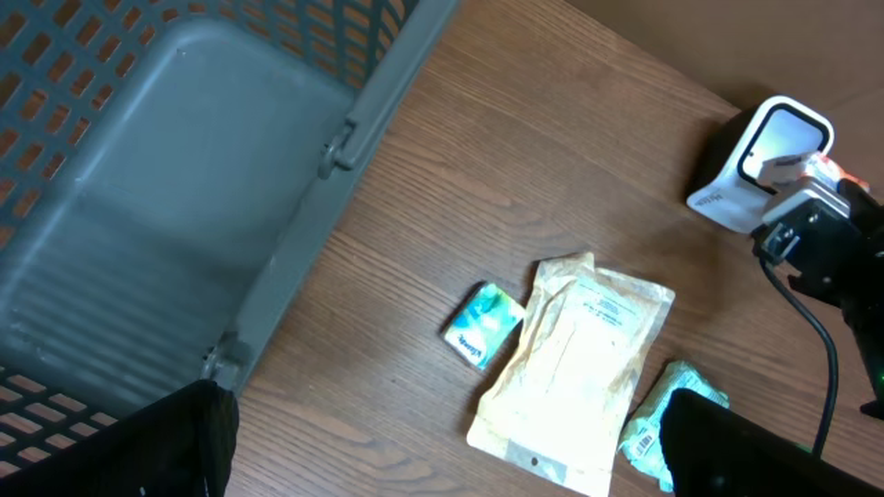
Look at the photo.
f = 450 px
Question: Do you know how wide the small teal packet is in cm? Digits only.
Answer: 5.0

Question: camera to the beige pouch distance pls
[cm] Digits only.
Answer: 43.6

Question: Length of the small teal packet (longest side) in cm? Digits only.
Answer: 7.3

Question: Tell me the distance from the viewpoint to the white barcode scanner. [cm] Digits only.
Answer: 45.6

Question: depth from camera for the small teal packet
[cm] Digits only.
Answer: 44.0

